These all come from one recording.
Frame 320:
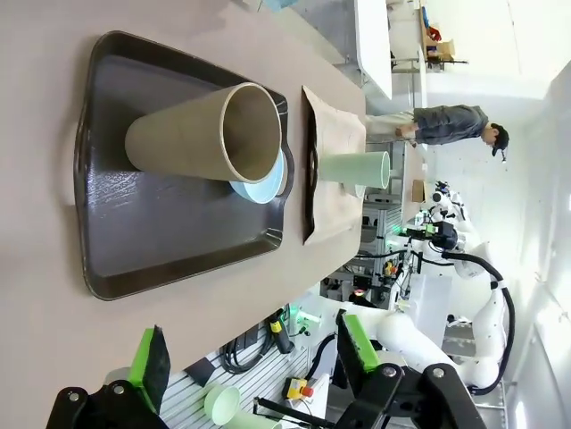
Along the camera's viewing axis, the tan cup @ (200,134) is 245 mm out.
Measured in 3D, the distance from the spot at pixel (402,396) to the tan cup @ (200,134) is 224 mm.
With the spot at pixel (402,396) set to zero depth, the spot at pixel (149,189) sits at 267 mm.
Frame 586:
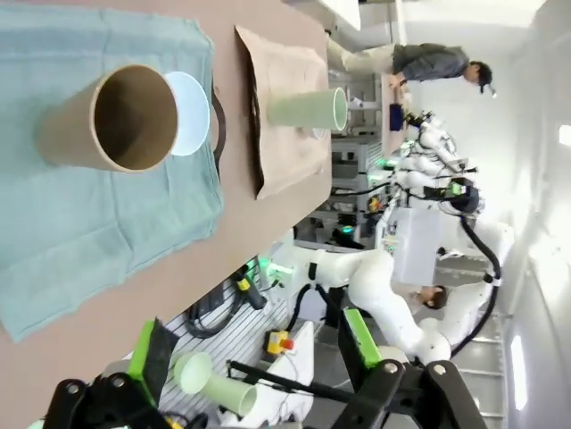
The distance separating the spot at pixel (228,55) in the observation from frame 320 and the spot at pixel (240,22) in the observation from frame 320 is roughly 74 mm.
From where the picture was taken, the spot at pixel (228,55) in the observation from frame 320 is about 462 mm away.
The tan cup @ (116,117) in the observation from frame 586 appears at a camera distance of 280 mm.
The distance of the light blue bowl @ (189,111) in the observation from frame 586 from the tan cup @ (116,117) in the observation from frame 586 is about 149 mm.
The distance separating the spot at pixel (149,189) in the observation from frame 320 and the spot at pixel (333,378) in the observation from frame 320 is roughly 2505 mm.
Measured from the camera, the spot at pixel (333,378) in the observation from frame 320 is 2412 mm away.
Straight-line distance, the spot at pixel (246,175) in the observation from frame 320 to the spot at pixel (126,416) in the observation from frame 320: 232 mm.
